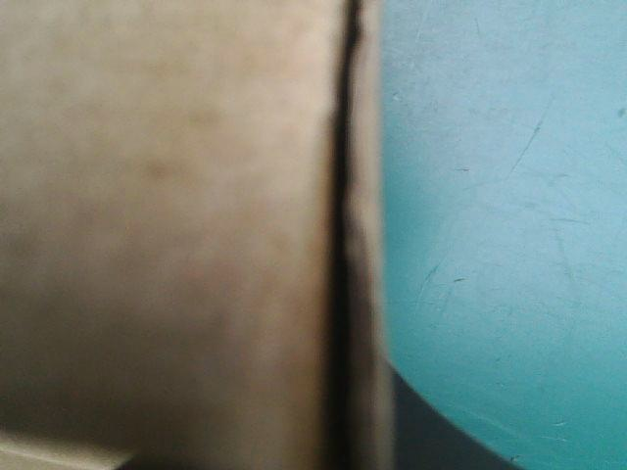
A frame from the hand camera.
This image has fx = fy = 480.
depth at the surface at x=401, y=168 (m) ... 0.238
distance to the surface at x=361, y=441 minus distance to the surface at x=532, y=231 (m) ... -0.169
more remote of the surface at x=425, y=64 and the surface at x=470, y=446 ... surface at x=425, y=64
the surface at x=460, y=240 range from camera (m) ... 0.241
